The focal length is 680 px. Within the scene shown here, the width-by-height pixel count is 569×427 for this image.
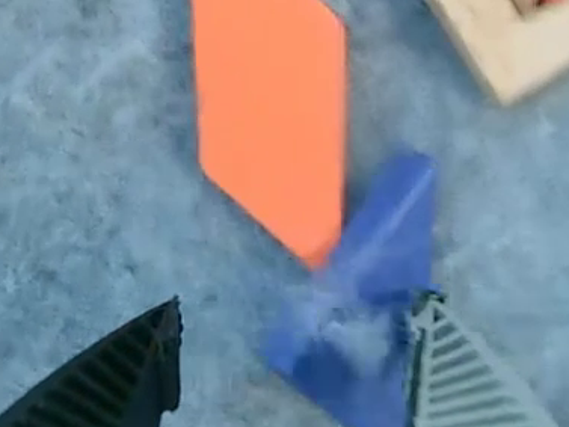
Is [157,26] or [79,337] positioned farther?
[79,337]

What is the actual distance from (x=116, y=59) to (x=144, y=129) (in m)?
0.014

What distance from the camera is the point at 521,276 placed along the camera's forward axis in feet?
0.446

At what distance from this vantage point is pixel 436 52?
0.402ft

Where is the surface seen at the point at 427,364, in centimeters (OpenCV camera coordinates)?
(2.1, 2.3, 10.6)

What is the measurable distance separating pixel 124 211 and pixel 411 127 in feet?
0.186

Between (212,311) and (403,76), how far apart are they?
0.059m

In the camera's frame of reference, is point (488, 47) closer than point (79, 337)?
Yes

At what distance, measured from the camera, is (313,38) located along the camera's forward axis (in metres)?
0.115

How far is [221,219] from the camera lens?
13.2 cm

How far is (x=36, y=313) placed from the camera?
13.8 cm

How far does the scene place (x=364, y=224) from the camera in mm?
124

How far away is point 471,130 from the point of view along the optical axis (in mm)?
127

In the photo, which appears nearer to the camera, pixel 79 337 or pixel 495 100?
pixel 495 100

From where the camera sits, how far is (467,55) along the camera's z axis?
116 millimetres

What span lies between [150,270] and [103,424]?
46 mm

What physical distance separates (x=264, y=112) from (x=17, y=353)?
0.075 meters

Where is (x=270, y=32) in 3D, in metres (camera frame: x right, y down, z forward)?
(-0.002, -0.030, 0.115)

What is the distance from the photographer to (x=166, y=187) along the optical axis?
13.0 centimetres

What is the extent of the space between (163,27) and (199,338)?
6.3 cm

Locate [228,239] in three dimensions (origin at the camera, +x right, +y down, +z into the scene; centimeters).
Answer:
(-1.1, 0.5, 13.4)
